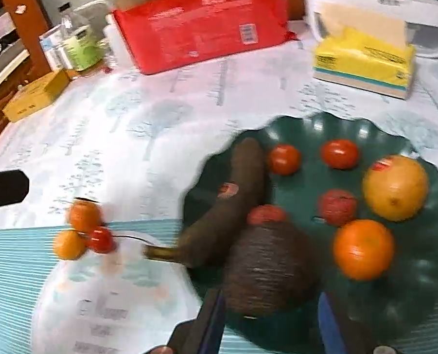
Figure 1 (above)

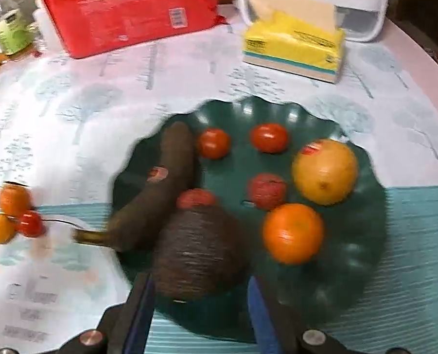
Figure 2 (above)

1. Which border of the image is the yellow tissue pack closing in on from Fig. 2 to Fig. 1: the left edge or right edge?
Right edge.
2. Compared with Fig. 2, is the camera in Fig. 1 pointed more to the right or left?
Left.
